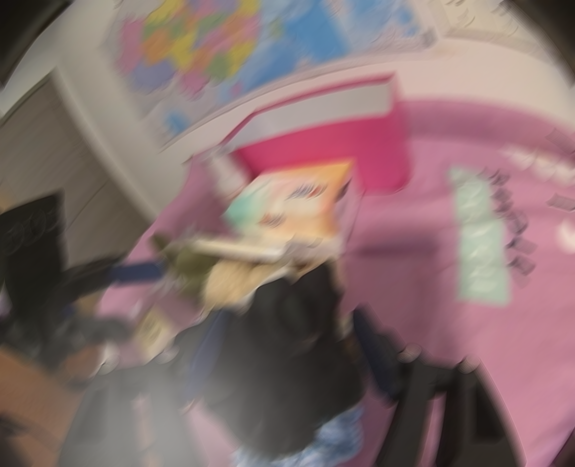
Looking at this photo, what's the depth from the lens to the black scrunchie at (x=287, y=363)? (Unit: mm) 106 millimetres
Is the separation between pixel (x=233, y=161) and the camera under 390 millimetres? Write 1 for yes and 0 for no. 1
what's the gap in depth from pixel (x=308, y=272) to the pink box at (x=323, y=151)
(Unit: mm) 92 millimetres
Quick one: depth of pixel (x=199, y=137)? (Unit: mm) 585 millimetres
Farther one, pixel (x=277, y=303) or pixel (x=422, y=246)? pixel (x=422, y=246)
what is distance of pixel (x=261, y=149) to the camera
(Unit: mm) 245 millimetres
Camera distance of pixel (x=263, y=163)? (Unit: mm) 264 millimetres
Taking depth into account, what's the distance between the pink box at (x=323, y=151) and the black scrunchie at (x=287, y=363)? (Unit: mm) 201 millimetres
